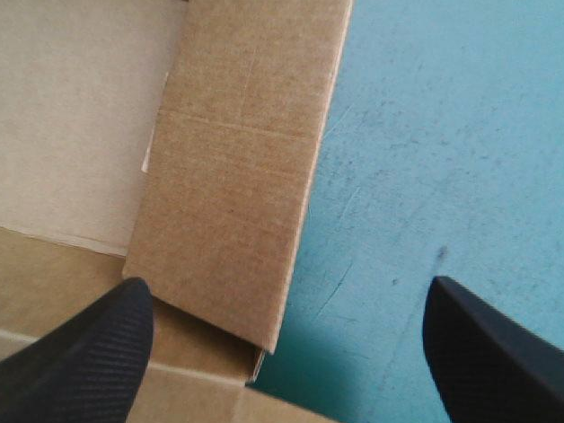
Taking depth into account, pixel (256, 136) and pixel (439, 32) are 0.19m apart.
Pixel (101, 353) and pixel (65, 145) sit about 0.24m from each other.
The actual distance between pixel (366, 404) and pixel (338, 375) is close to 0.03m.
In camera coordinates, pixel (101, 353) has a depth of 0.09m.
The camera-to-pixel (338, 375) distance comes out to 0.30m.
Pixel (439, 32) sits 0.31m from the camera.
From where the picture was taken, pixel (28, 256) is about 0.26m away.
